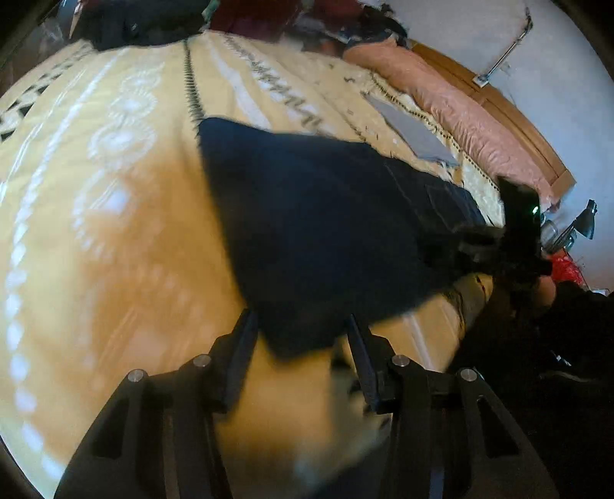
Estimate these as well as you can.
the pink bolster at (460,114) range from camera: 0.84 m.
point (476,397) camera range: 0.05 m.
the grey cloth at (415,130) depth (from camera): 0.73 m.
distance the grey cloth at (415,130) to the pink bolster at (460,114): 0.44 m.
